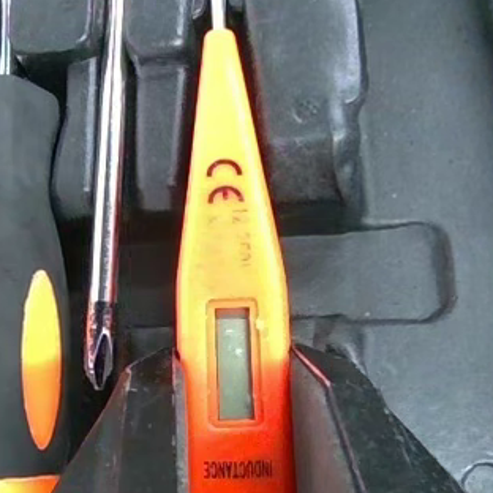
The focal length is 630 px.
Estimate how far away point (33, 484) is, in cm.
9.9
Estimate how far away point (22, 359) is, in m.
0.102
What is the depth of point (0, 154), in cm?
10.9
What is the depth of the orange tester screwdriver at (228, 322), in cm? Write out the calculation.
Actual span ≈ 1.6 cm
Edge pixels: (178, 326), (288, 319)
Apparent span = √((288 - 178)² + (326 - 319)²) = 110 px
Depth = focal length · actual span / apparent span = 630 · 1.6 / 110 = 9.2 cm
